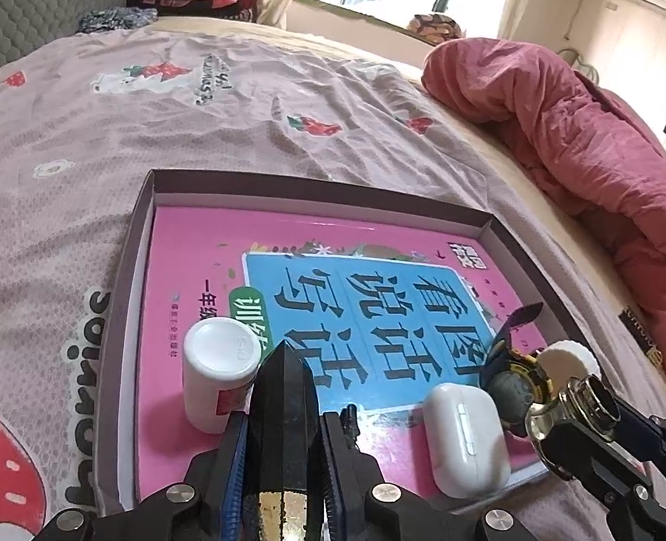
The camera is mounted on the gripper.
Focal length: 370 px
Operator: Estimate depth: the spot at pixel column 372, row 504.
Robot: I'd say 2.8 in.
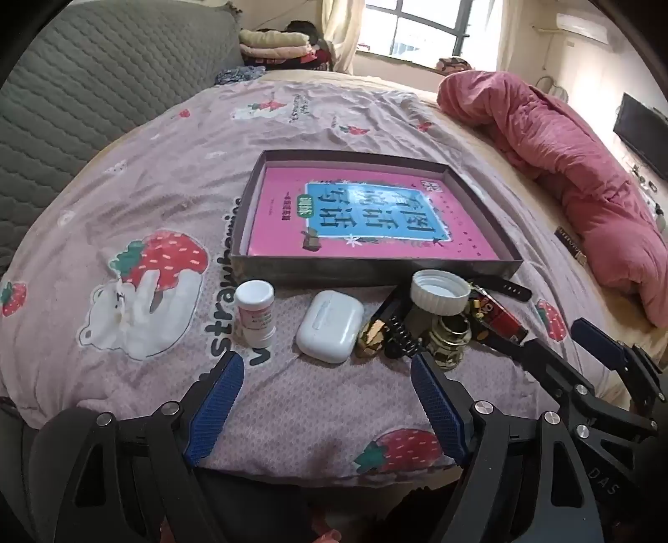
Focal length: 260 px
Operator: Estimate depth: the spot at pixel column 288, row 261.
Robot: I'd say 8.0 in.
